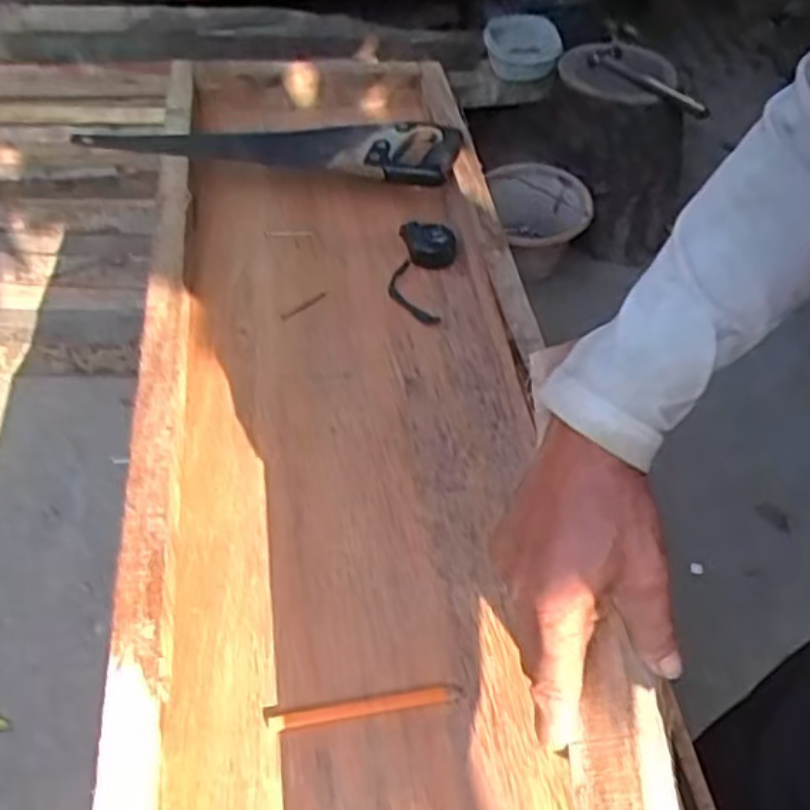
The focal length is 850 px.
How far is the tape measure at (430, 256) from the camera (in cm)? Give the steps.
Edges: (441, 223), (421, 323)
Actual span across the view ≈ 12.4 cm
Span in the image = √((441 - 421)² + (323 - 223)²) = 102 px
Depth = focal length · actual span / span in the image = 850 · 12.4 / 102 = 103.3 cm
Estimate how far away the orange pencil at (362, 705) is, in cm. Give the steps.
Edges: (263, 719), (463, 692)
Actual span across the view ≈ 15.8 cm
Span in the image = √((463 - 263)² + (719 - 692)²) = 202 px
Depth = focal length · actual span / span in the image = 850 · 15.8 / 202 = 66.5 cm
